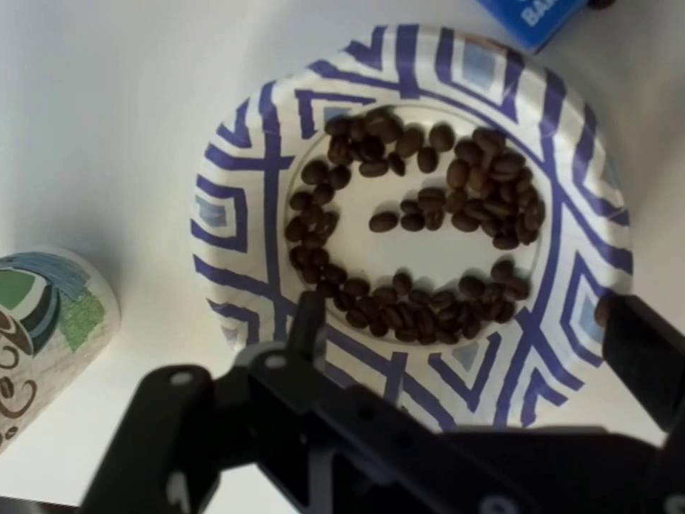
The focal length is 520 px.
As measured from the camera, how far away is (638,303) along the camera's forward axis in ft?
0.474

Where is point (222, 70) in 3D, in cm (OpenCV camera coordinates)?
(-4.4, -6.9, 19.7)

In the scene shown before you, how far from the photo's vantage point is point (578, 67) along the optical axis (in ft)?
0.540

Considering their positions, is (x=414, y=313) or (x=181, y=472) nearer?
(x=181, y=472)

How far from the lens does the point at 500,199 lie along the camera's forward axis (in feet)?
0.584

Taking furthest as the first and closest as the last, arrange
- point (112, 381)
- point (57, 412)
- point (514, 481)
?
point (57, 412), point (112, 381), point (514, 481)

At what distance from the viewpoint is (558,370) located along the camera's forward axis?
16.2 cm

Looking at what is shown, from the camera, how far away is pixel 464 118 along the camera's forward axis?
173mm

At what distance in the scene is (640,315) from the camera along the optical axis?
13.8 centimetres

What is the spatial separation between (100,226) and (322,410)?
0.186 m

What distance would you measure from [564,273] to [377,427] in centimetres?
10.8

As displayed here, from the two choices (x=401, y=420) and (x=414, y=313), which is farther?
(x=414, y=313)

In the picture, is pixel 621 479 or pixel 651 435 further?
pixel 651 435

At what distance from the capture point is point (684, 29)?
0.153 meters

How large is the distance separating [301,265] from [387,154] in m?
0.056

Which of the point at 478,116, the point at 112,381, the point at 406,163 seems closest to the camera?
the point at 478,116

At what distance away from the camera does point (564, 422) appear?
21.5cm

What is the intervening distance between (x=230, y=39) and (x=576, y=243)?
13.9 centimetres

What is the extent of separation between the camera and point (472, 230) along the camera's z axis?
0.190 metres

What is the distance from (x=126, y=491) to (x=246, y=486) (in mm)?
219

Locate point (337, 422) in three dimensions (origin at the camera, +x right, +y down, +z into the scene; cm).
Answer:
(-0.1, 2.8, 8.8)

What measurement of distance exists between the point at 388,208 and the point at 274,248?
4.7 centimetres

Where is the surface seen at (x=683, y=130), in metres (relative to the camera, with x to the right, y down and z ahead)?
(0.109, -0.041, 0.163)
